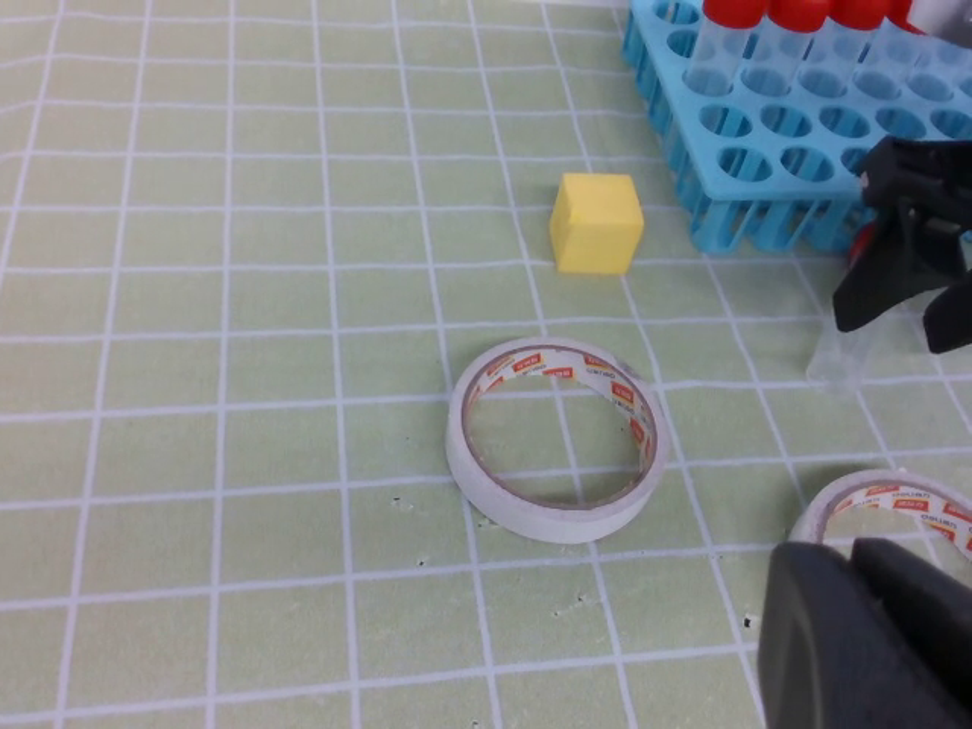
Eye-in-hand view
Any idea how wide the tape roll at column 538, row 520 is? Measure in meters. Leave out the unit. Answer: 0.092
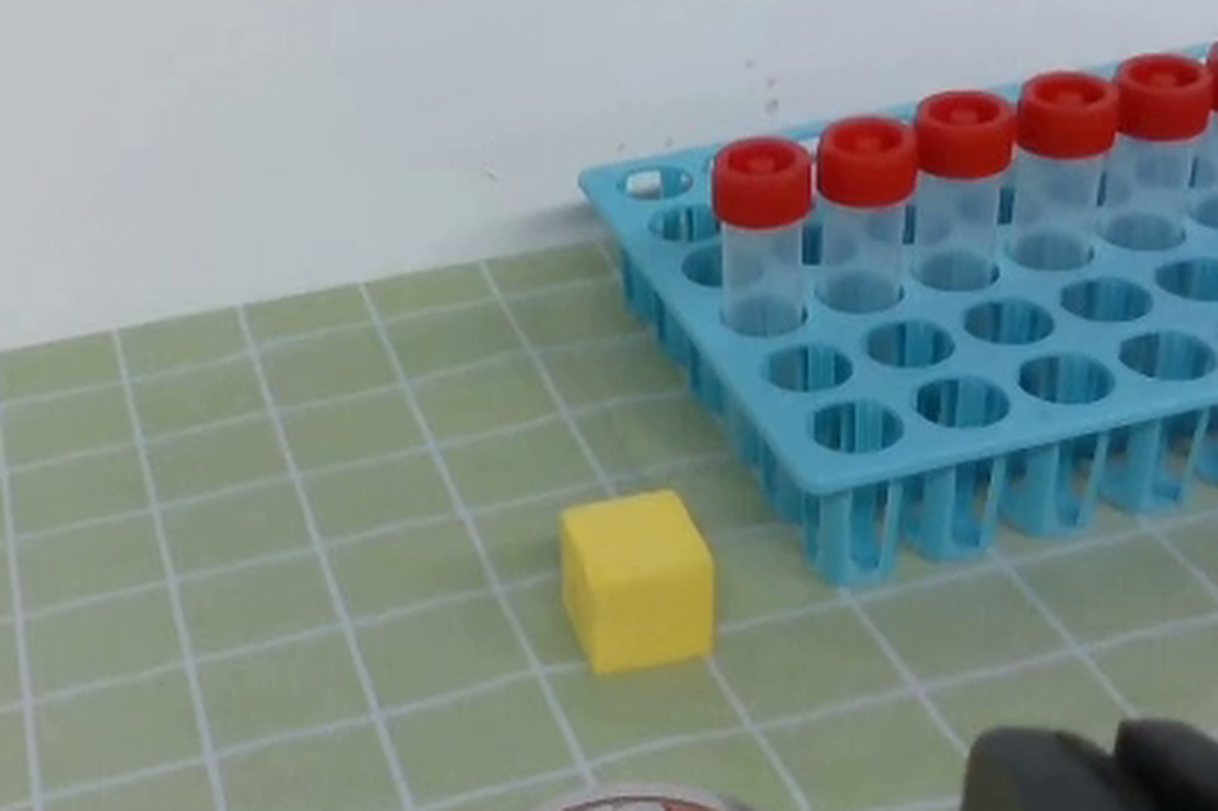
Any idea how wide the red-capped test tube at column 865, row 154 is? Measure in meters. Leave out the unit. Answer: 0.025
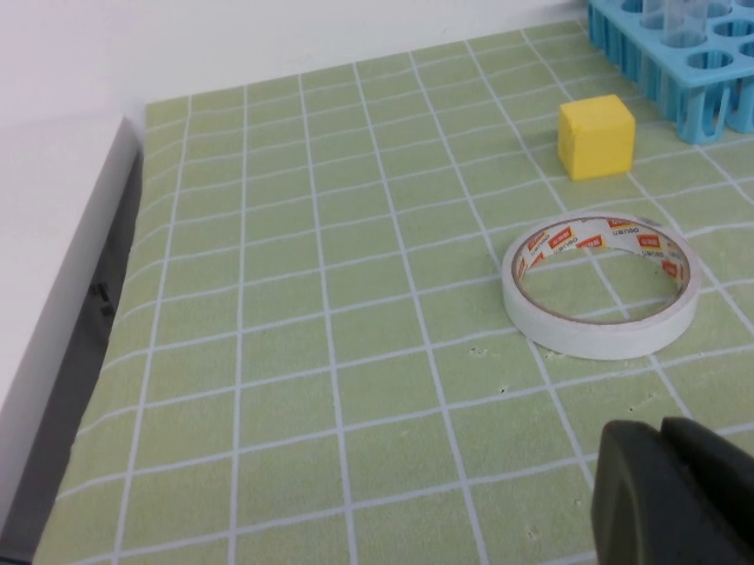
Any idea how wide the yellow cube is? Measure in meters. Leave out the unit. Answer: 0.049
